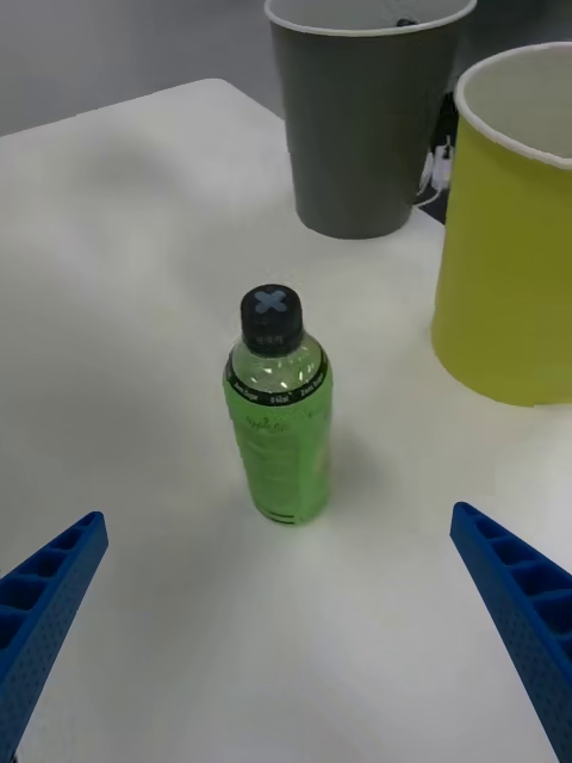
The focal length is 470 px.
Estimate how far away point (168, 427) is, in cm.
43.1
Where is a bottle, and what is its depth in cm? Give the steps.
Position in the image: (279, 390)
Edge pixels: (228, 404), (330, 404)
Span in the image = 330 - 228 = 102 px
Physical span ≈ 5.7 cm
Depth = focal length · physical span / span in the image = 470 · 5.7 / 102 = 26.3 cm
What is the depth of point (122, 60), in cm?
158.1
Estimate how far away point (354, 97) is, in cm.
44.8
